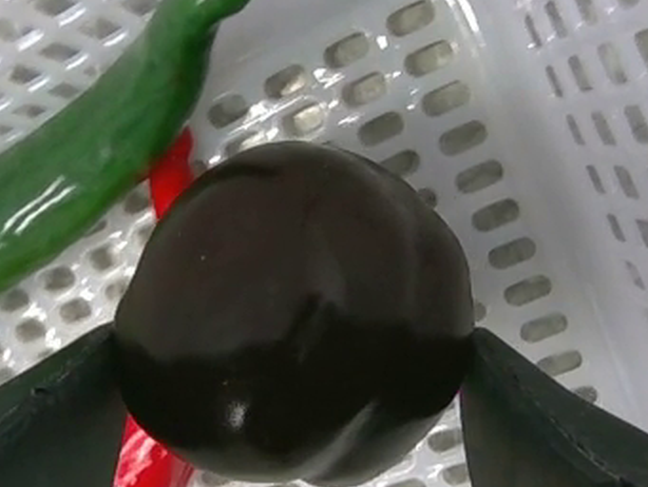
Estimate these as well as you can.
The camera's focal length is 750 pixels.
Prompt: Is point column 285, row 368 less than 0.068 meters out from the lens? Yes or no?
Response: no

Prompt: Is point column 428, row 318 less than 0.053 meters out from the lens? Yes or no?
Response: no

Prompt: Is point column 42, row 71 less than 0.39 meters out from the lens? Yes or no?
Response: yes

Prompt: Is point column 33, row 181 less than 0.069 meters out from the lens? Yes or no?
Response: no

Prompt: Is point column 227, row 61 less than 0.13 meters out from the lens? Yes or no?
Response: no

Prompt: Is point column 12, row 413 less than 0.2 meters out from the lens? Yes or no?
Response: yes

